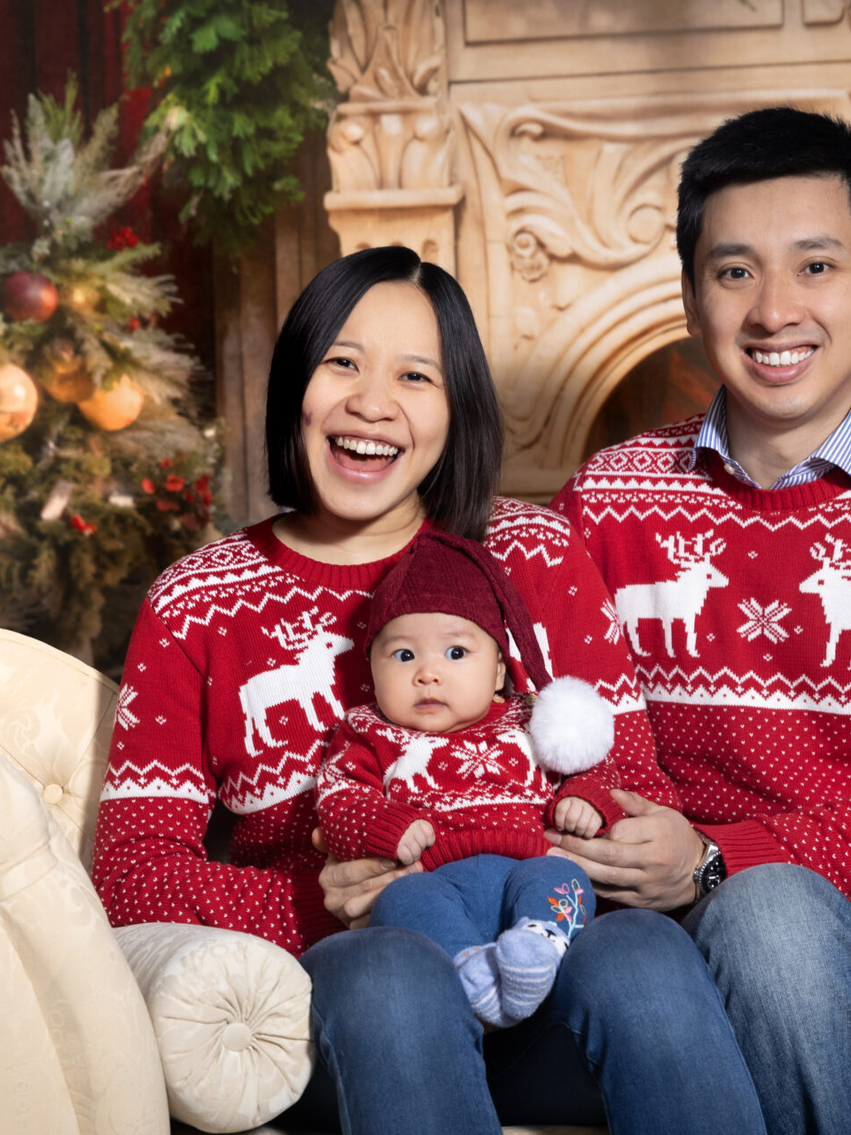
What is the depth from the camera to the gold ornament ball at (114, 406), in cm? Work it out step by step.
Opposite edges: (90, 422), (139, 385)
True size across the view ≈ 14.3 cm
Size in the image = √((139 − 90)² + (422 − 385)²) = 61 px
Focal length ≈ 1350 px
Distance = focal length × true size / size in the image = 1350 × 14.3 / 61 = 316.5 cm
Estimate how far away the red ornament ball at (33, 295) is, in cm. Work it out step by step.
Opposite edges: (1, 295), (58, 295)
True size across the view ≈ 13.3 cm
Size in the image = 58 − 1 = 57 px
Distance = focal length × true size / size in the image = 1350 × 13.3 / 57 = 315.0 cm
